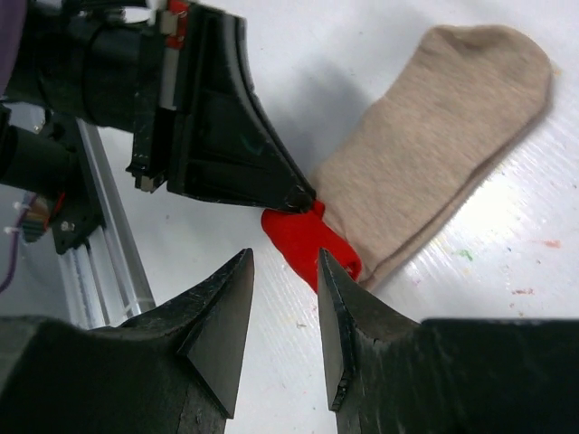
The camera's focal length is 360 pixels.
* **end effector approach offset of the red cuff:** 1.9in.
* **the beige fabric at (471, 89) L-R distance from jaws:** Right: 4.2in.
